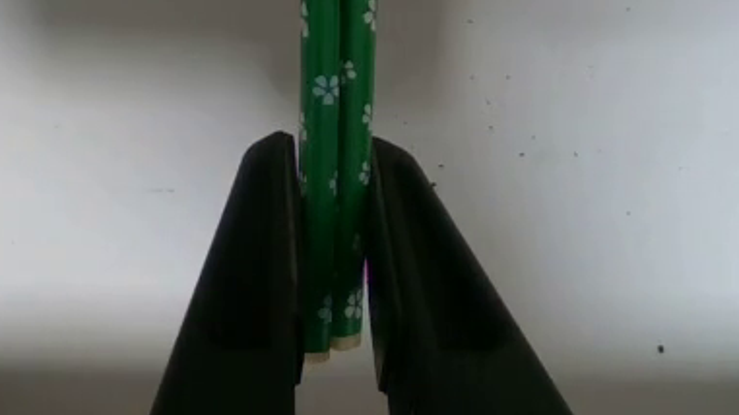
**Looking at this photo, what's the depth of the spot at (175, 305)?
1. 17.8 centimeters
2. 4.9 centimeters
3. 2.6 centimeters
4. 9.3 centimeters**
1

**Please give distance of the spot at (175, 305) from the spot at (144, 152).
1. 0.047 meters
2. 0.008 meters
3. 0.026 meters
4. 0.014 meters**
1

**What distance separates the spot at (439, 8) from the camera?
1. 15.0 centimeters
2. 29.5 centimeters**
1

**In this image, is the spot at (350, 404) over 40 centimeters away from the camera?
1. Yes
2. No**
2

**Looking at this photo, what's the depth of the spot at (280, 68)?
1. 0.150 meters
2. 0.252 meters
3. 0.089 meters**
1

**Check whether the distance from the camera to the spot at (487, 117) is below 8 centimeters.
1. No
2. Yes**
1

